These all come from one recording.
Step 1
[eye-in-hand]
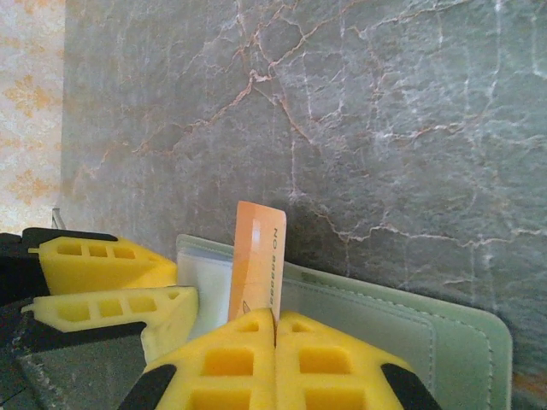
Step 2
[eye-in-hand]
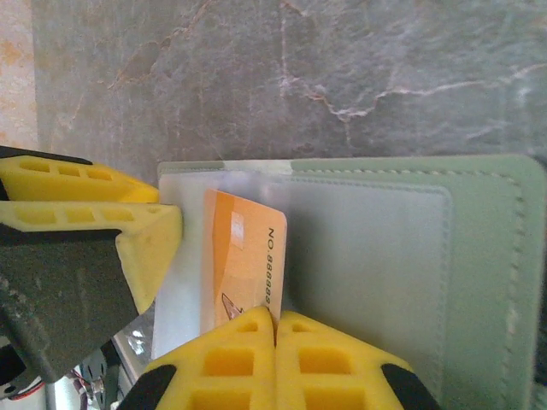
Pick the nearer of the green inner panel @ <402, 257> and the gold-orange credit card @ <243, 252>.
the green inner panel
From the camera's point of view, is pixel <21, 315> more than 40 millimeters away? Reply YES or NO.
YES
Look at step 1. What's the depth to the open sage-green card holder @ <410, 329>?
89 millimeters
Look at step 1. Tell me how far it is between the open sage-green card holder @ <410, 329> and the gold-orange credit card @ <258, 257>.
46 millimeters
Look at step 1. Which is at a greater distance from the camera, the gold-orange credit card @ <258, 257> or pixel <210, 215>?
pixel <210, 215>
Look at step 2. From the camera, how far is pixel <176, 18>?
151 millimeters
